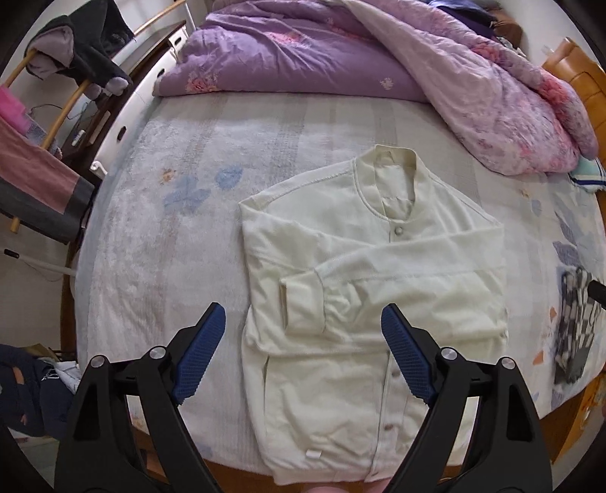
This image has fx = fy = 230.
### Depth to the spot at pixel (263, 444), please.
The spot at pixel (263, 444) appears at a camera distance of 30 centimeters.

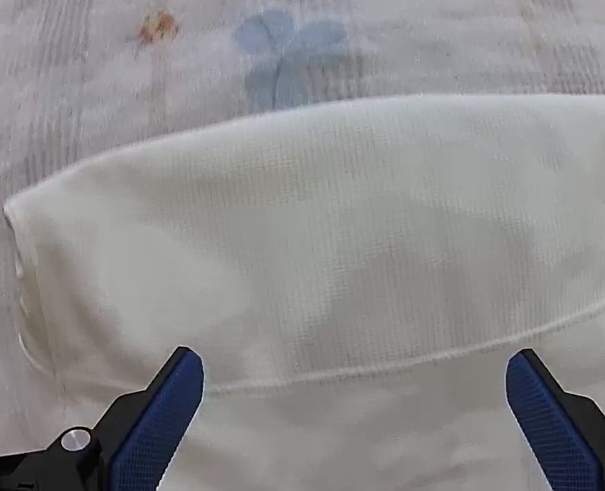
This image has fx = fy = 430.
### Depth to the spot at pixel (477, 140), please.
The spot at pixel (477, 140) appears at a camera distance of 29 centimeters.

